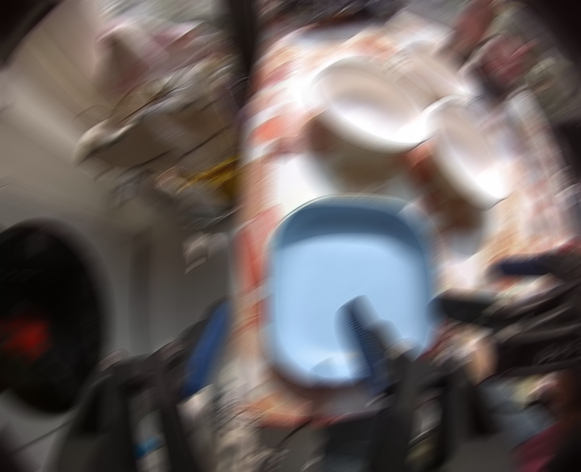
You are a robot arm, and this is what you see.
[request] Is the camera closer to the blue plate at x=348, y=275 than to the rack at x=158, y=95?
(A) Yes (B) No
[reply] A
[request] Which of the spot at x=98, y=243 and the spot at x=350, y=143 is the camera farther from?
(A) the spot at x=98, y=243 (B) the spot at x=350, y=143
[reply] A
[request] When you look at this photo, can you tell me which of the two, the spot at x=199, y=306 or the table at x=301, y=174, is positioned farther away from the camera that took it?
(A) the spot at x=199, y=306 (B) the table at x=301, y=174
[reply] A
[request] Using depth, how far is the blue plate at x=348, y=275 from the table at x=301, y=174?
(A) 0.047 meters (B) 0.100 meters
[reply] B
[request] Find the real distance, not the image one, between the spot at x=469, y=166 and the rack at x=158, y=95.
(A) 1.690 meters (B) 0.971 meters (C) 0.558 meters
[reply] C
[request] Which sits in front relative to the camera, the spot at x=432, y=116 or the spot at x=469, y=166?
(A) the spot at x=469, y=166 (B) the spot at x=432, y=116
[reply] B
